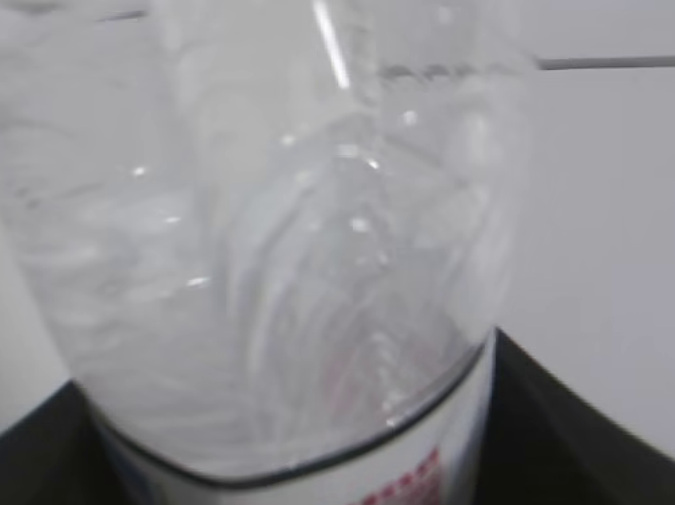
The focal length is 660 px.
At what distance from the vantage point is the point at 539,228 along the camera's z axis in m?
0.373

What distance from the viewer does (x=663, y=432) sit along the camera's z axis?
0.340 metres

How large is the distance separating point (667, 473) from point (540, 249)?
12.23 inches

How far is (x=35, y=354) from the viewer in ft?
0.825

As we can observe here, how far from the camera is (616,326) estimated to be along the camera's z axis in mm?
359

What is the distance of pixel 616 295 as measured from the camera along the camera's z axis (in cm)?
36.3

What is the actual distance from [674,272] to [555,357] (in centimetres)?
7.6

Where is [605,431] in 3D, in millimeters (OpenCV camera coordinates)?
(33, 22, 84)

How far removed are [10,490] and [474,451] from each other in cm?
6.4

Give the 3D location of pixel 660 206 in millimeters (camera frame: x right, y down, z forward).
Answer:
(174, -25, 364)

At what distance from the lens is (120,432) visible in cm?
9.1

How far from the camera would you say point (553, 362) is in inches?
14.26

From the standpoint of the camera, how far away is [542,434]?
8.3 cm

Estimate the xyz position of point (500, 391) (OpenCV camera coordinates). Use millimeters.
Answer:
(22, 19, 93)

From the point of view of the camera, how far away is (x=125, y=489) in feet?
0.308
